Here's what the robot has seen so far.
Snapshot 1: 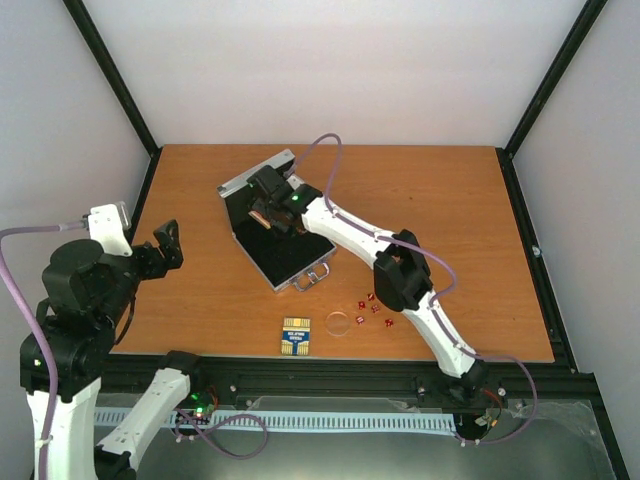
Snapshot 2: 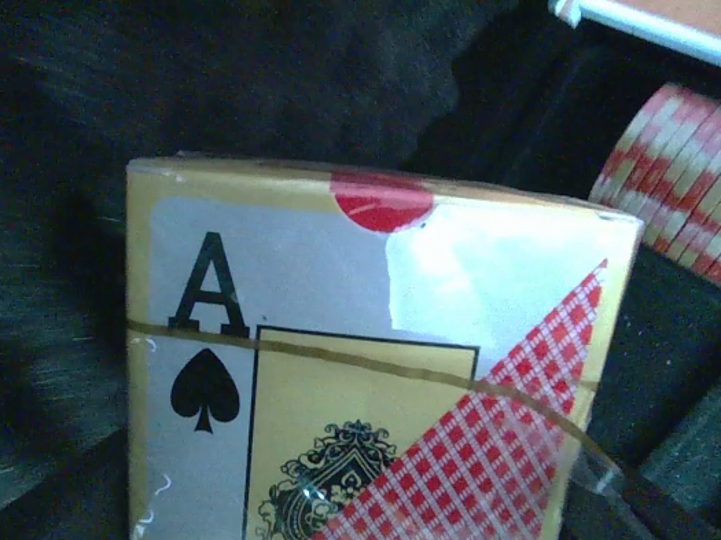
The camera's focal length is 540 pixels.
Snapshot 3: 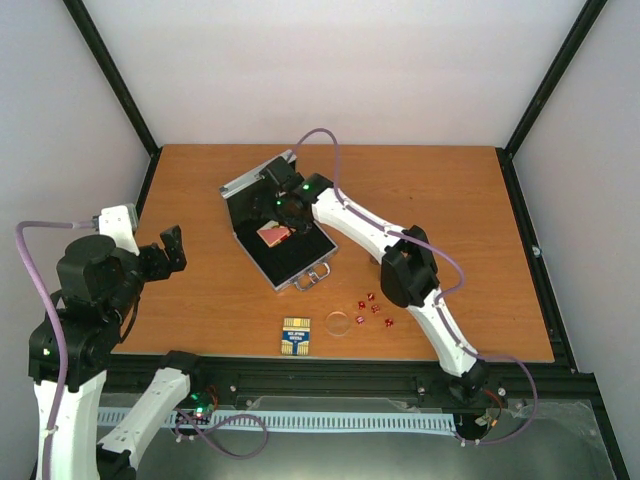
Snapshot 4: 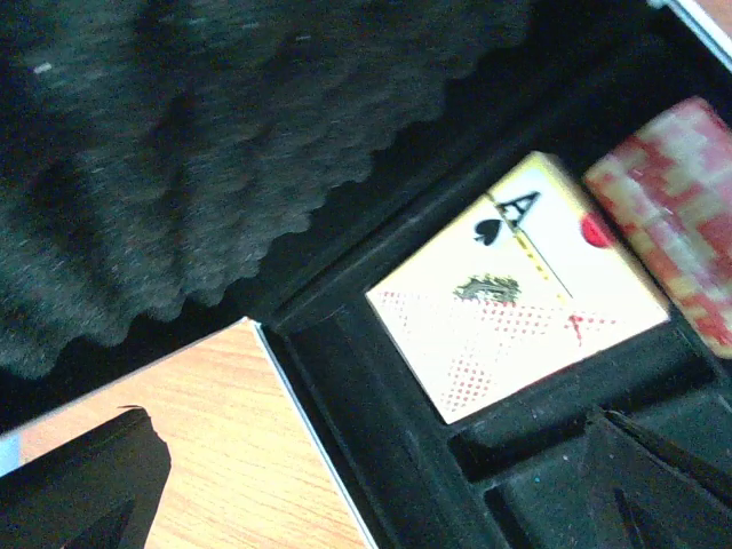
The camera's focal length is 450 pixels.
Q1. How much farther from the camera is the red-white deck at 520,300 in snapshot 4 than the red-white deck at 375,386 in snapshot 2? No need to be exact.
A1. 9 cm

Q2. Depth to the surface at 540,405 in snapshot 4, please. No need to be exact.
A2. 17 cm

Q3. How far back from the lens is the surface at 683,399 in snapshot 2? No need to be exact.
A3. 16 cm

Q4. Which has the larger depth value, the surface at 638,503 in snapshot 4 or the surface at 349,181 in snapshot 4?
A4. the surface at 349,181 in snapshot 4

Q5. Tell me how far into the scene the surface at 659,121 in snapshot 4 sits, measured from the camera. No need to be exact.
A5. 13 cm

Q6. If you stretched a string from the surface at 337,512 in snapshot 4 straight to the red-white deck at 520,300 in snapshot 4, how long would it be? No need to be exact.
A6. 16 cm

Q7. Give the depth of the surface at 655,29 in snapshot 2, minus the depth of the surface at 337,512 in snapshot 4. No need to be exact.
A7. -9 cm

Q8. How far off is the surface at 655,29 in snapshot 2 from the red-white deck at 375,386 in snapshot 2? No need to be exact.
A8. 13 cm

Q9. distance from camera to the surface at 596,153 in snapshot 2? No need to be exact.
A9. 16 cm

